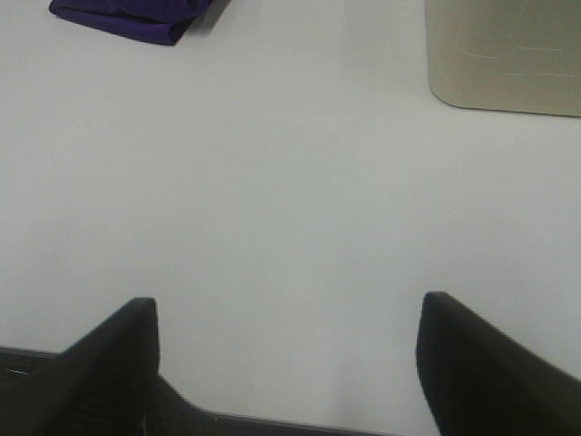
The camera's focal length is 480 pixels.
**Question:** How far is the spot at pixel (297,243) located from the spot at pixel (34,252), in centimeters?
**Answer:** 20.9

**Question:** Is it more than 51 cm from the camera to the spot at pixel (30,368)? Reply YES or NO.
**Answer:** NO.

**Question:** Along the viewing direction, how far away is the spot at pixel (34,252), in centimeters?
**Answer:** 38.2

